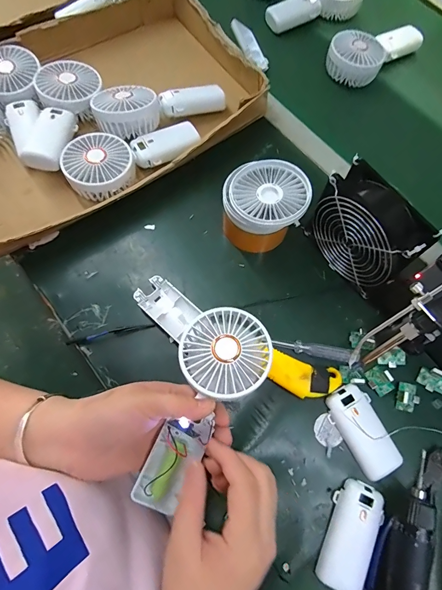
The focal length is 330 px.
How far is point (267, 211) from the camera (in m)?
0.356
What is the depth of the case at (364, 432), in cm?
35.3
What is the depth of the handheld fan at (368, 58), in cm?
54.2
